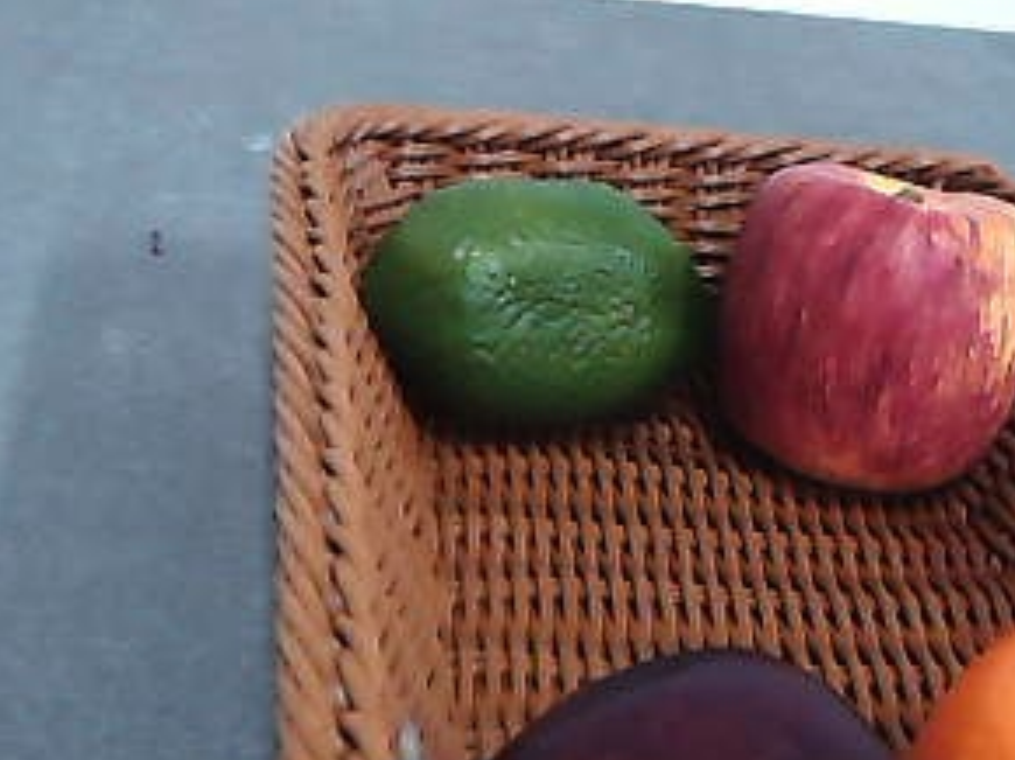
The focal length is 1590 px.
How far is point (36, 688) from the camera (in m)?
0.305
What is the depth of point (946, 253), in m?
0.336
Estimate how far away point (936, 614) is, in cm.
34.1
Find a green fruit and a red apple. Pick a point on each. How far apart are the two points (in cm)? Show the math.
Green fruit: pixel (523, 299), depth: about 34.7 cm
Red apple: pixel (880, 299), depth: about 33.5 cm
Gap in the image plane: about 7.5 cm
Depth gap = 34.7 - 33.5 = 1.2 cm
Straight-line distance = sqrt(gap in the image plane^2 + depth gap^2) = sqrt(7.5^2 + 1.2^2) = 7.6 cm
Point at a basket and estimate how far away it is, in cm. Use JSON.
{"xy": [467, 579], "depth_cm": 33.0}
